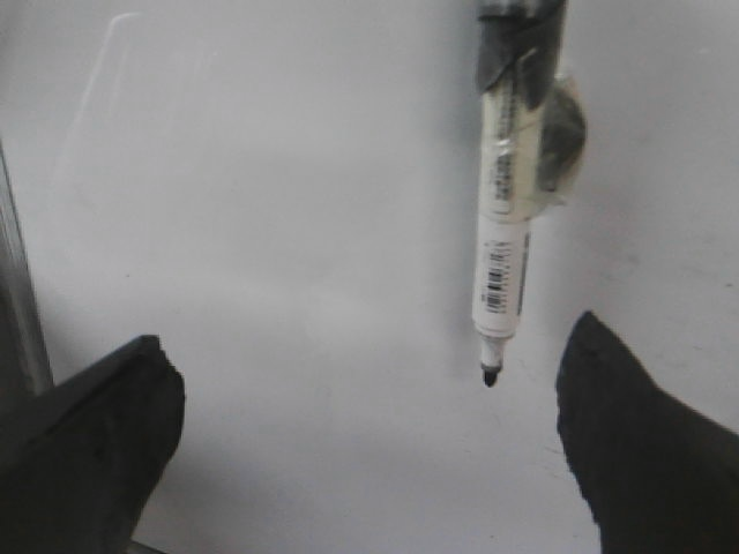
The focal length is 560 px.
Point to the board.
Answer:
(290, 173)

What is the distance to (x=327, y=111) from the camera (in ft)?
0.645

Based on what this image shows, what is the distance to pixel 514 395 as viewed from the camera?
0.214 metres

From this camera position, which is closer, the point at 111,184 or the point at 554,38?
the point at 554,38

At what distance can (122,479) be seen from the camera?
0.085m

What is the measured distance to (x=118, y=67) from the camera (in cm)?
21.9

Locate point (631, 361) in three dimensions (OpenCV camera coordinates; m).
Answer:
(0.040, 0.017, 0.088)

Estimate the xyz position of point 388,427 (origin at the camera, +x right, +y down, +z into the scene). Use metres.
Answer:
(0.008, 0.075, 0.242)

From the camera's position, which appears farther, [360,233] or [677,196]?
[360,233]

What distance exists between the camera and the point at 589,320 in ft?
0.334

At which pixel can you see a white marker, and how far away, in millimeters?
(501,266), 173 millimeters

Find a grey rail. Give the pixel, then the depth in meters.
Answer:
(19, 287), 0.287 meters

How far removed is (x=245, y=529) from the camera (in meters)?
0.301

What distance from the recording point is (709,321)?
0.180m

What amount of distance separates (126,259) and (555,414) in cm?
19.2

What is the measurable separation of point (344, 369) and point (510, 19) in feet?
0.496

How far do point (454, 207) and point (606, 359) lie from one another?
0.362ft

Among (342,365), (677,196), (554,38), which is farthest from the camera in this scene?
(342,365)

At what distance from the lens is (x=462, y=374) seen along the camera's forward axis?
8.61 inches

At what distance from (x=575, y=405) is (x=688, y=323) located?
0.107 m
